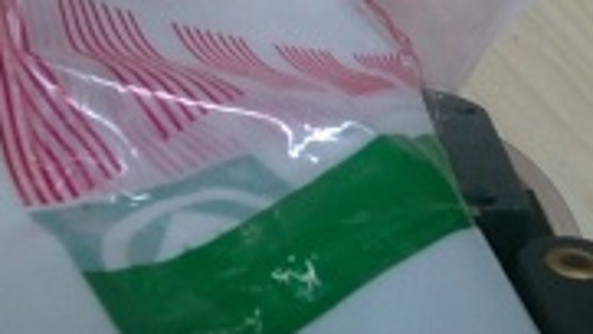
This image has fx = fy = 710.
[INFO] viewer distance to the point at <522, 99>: 28.3 centimeters.
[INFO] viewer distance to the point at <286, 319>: 7.0 centimeters.
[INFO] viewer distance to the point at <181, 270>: 7.4 centimeters.
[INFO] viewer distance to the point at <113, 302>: 7.2 centimeters.
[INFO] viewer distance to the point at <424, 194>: 7.6 centimeters.
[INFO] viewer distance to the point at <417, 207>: 7.6 centimeters.
